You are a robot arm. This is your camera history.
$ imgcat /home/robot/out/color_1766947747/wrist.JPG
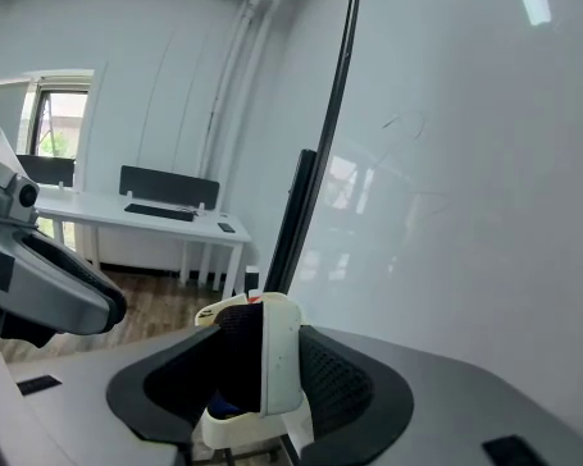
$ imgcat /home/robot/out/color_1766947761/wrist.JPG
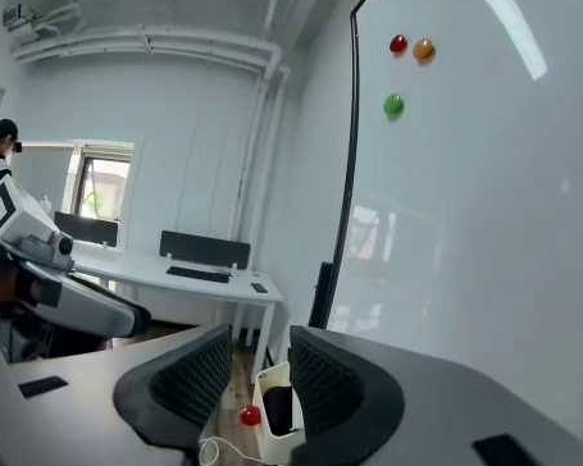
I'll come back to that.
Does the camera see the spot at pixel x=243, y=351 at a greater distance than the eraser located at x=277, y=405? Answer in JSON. {"result": true}
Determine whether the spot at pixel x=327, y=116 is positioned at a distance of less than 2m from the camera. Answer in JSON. {"result": true}
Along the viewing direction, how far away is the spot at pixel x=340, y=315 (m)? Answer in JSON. {"result_m": 0.27}
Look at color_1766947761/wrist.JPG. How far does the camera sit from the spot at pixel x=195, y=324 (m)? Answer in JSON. {"result_m": 1.68}
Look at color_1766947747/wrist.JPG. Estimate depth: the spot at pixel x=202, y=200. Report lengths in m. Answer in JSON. {"result_m": 1.49}
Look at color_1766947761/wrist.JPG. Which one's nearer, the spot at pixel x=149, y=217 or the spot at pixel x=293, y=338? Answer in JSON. {"result": "spot at pixel x=293, y=338"}
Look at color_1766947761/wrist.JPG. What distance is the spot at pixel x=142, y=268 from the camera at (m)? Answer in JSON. {"result_m": 1.13}
